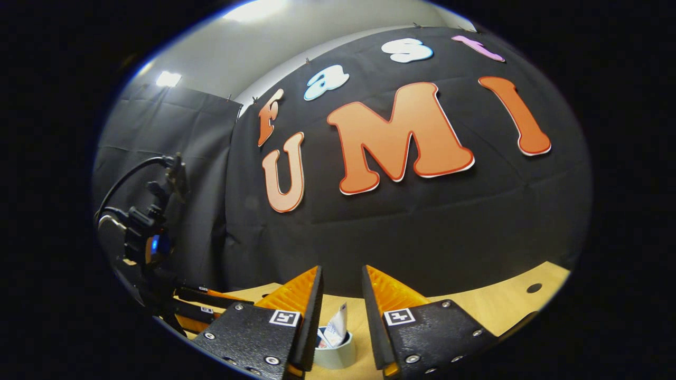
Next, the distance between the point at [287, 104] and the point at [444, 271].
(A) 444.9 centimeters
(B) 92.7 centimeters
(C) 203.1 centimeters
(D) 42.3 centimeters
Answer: (B)
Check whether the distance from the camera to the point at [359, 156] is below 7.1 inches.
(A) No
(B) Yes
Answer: (A)
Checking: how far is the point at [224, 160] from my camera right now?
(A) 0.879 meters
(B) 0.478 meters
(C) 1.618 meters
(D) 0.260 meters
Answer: (A)
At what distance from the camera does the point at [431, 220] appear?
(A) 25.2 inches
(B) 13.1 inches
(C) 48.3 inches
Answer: (B)
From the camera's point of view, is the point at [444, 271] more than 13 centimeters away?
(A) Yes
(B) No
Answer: (A)
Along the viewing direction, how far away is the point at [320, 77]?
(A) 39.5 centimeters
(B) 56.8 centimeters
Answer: (B)
